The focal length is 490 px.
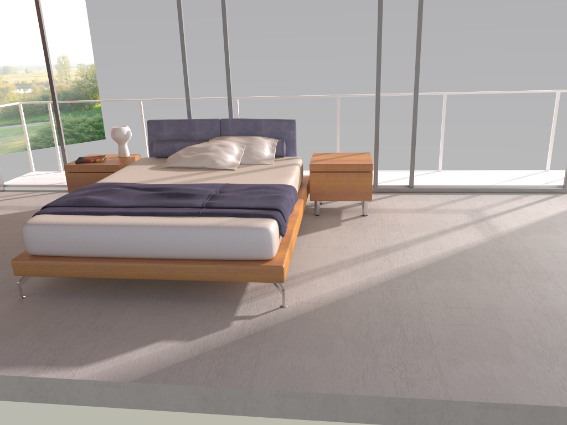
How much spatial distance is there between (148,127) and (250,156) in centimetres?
135

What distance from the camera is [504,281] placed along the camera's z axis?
3.59 meters

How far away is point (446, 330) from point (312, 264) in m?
1.27

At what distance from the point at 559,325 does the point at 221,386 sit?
2083 millimetres

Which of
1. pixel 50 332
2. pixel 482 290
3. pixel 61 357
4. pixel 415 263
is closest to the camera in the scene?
pixel 61 357

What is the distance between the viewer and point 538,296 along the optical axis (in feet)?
11.1

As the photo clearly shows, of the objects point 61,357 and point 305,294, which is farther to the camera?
point 305,294

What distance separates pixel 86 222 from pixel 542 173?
542 centimetres

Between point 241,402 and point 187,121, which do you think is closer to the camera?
point 241,402

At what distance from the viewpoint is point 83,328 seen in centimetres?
317

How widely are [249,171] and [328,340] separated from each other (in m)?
2.16

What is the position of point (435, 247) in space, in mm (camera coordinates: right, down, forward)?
(1310, 303, 4233)

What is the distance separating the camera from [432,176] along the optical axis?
20.3 ft

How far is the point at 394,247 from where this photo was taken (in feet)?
14.0

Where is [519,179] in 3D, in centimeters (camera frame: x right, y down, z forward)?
(286, -40, 594)

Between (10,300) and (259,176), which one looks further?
(259,176)

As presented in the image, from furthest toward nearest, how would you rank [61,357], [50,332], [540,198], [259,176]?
1. [540,198]
2. [259,176]
3. [50,332]
4. [61,357]

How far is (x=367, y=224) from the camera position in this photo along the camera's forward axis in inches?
191

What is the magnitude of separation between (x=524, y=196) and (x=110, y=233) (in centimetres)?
448

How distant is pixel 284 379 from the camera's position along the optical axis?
261 centimetres

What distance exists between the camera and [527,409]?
238 cm

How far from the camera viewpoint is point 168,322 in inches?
126

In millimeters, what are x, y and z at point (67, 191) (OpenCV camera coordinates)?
(-2812, -270, 6387)
